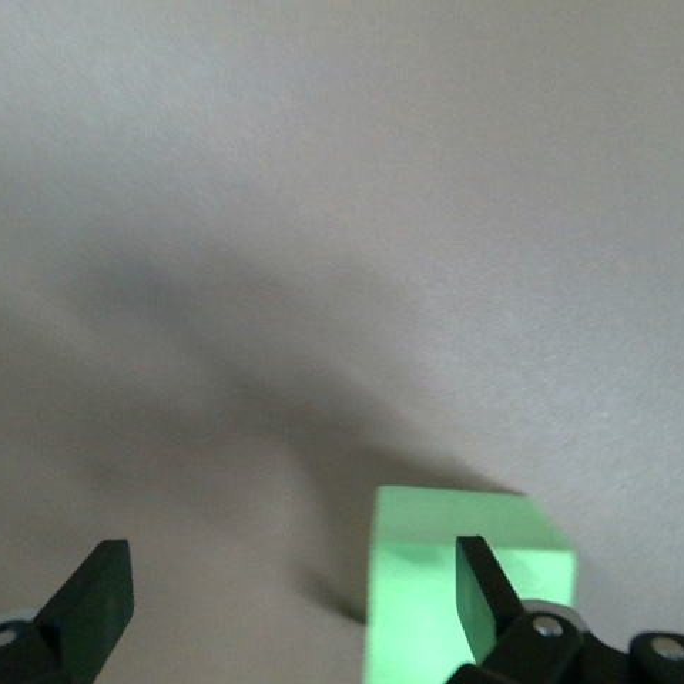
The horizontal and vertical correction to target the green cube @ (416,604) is 3.6 cm right and 1.7 cm down.
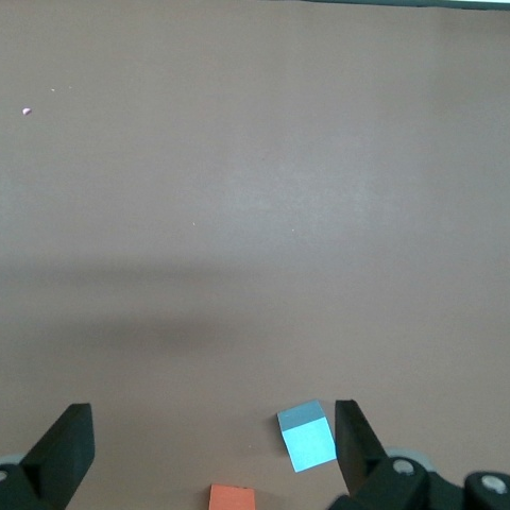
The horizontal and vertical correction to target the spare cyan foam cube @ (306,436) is 9.7 cm right and 21.4 cm down.
